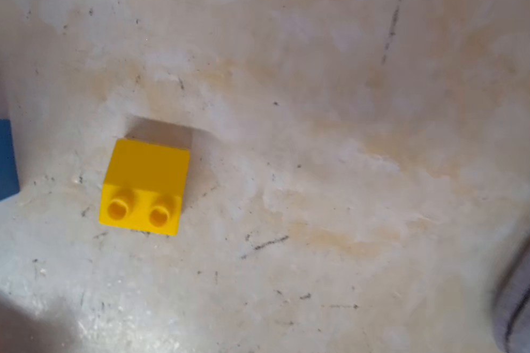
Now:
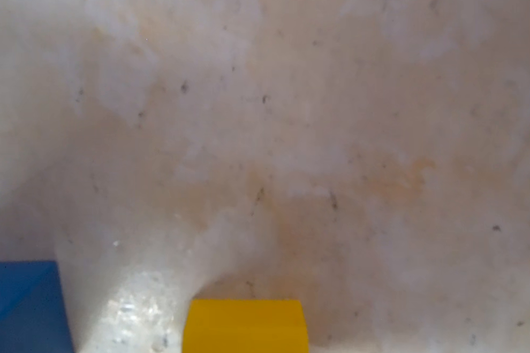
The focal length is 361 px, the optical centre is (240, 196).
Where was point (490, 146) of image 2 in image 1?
[265, 53]
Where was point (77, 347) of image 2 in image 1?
[21, 182]
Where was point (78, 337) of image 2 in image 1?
[21, 175]
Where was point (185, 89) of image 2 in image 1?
[91, 13]
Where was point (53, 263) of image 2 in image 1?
[7, 121]
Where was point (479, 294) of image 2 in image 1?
[272, 146]
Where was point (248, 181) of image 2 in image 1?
[130, 70]
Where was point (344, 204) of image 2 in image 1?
[187, 86]
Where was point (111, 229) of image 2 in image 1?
[46, 99]
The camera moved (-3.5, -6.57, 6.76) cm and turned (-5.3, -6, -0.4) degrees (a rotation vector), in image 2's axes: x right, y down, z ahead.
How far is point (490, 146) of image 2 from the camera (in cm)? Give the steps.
Same point in image 1: (265, 53)
Lens distortion: small, but non-square pixels can throw off triangulation
Depth ~ 9.3 cm
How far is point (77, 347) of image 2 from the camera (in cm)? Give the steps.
Same point in image 1: (21, 182)
Lens distortion: small, but non-square pixels can throw off triangulation
Depth ~ 11.0 cm
